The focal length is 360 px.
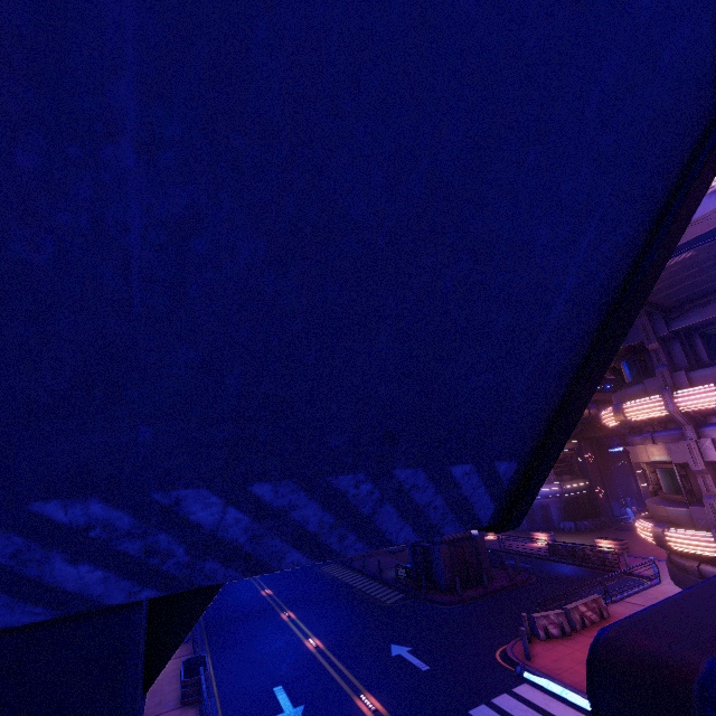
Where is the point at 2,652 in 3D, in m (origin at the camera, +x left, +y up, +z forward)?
(1.68, -1.40, 1.69)

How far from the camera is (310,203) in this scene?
130cm

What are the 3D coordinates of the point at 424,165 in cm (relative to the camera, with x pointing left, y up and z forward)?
(-26, 75, 140)

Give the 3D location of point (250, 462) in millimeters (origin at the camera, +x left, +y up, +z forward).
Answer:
(519, -503, 1722)

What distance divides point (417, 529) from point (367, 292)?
1833 mm

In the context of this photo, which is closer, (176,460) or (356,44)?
(356,44)

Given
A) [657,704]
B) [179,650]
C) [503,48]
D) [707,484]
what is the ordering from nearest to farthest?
[657,704] → [503,48] → [707,484] → [179,650]

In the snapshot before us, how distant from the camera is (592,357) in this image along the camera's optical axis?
2357 millimetres

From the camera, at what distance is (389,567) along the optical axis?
100.0 feet

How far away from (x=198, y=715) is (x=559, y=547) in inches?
1057

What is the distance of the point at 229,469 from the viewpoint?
170cm

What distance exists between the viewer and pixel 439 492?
2432 millimetres

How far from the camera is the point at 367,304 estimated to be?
1579mm

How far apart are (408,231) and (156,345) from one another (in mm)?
1088

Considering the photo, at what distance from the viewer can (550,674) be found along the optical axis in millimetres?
13320

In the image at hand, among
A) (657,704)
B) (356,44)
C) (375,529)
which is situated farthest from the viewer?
(375,529)

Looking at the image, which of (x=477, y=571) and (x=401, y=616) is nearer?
(x=401, y=616)

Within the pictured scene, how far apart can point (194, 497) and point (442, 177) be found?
1797 millimetres

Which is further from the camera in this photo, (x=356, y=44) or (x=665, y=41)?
(x=665, y=41)

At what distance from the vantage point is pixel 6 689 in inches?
65.4

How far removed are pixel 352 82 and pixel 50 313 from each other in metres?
1.24

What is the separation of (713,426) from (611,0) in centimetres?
1636

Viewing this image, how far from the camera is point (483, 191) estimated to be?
1.55 m
